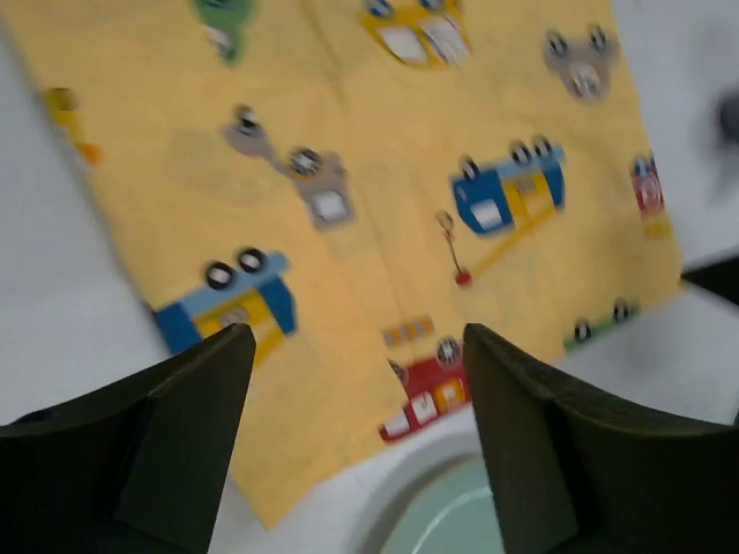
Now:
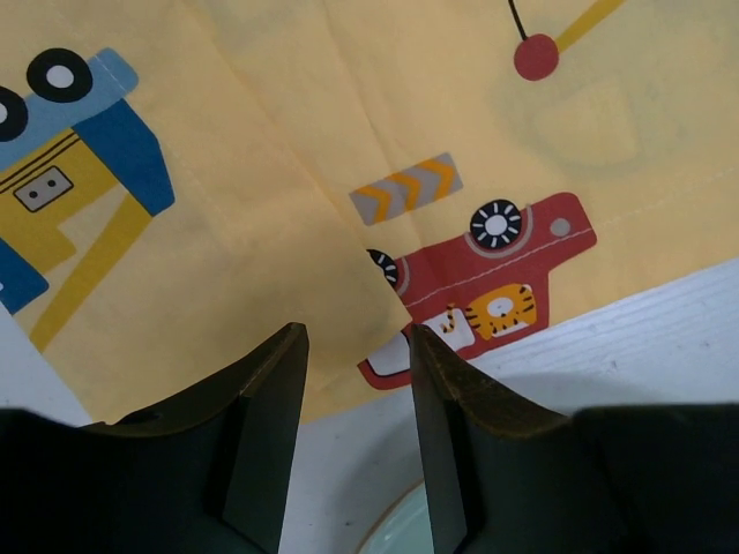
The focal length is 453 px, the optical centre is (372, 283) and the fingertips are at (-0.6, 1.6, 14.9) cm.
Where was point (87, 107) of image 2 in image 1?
[263, 278]
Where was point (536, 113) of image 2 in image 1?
[463, 302]
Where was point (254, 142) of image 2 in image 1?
[342, 303]
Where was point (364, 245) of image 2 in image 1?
[386, 357]
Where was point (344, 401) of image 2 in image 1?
[368, 452]
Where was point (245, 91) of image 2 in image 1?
[341, 280]
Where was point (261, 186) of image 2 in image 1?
[341, 325]
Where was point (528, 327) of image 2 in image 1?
[461, 404]
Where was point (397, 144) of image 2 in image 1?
[406, 308]
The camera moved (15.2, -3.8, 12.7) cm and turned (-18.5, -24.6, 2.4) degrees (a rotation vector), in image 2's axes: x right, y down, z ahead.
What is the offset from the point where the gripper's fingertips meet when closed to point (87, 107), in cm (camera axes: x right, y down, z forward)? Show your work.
In image 1: (263, 278)
Lens distortion: small
With the camera's turn undone = (263, 278) rotated by (18.5, 24.6, -2.4) degrees = (458, 125)
Shift in x = 458 − 87 = 371 px
Pixels from centre = 458 − 372 = 86 px
Depth = (focal length × move right − pixels from centre × move ahead) / shift = (453 × 15.2 − 86 × 12.7) / 371 = (6885.6 − 1092.2) / 371 = 5793.4 / 371 = 15.6 cm
Right of the camera ≈ -10.0 cm
Down from the camera ≈ -6.1 cm
Offset = (right, down, depth) − fingertips = (-10.0, -6.1, 15.6) − (-0.6, 1.6, 14.9) = (-9.4, -7.7, 0.7) cm
Between the fingers? no
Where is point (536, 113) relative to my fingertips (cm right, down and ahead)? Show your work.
In image 1: (463, 302)
Lens distortion: small
With the camera's turn undone = (463, 302) rotated by (18.5, 24.6, -2.4) degrees = (711, 127)
Shift in x = 711 − 536 = 175 px
Pixels from centre = 711 − 372 = 339 px
Depth = (focal length × move right − pixels from centre × move ahead) / shift = (453 × 15.2 − 339 × 12.7) / 175 = (6885.6 − 4305.3) / 175 = 2580.3 / 175 = 14.7 cm
Right of the camera = (x − centre x) × depth / focal length = (536 − 372) × 14.7 / 453 = 5.3 cm
Down from the camera = (y − centre y) × depth / focal length = (113 − 283) × 14.7 / 453 = -5.5 cm
Offset = (right, down, depth) − fingertips = (5.3, -5.5, 14.7) − (-0.6, 1.6, 14.9) = (5.9, -7.1, -0.2) cm
Between the fingers? no
